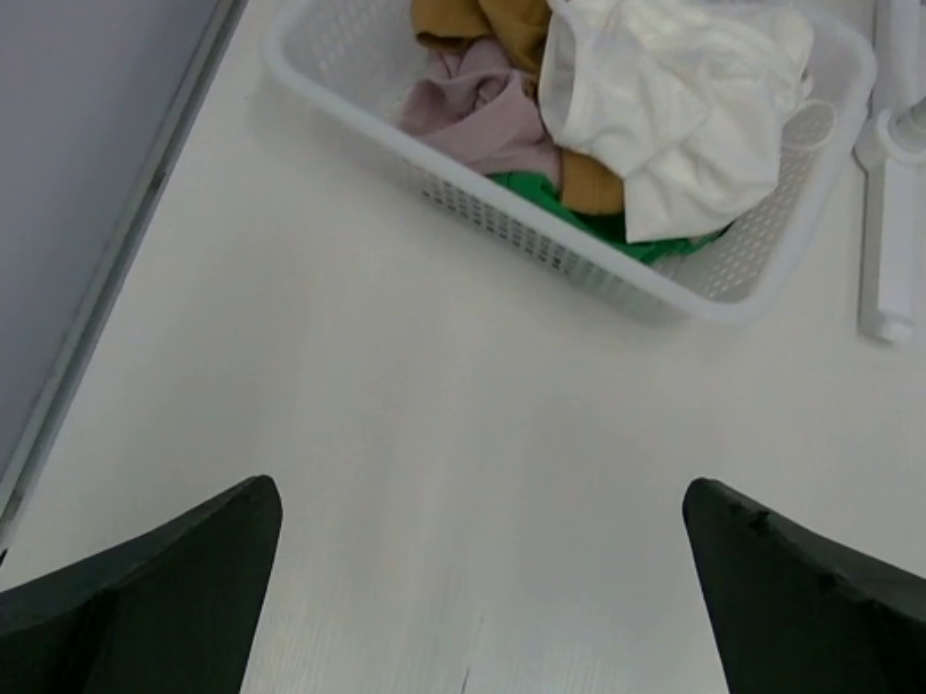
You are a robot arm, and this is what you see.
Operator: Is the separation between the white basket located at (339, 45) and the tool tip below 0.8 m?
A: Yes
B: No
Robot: A
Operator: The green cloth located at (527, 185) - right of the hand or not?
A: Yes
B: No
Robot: A
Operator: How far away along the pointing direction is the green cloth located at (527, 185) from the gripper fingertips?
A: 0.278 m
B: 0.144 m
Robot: A
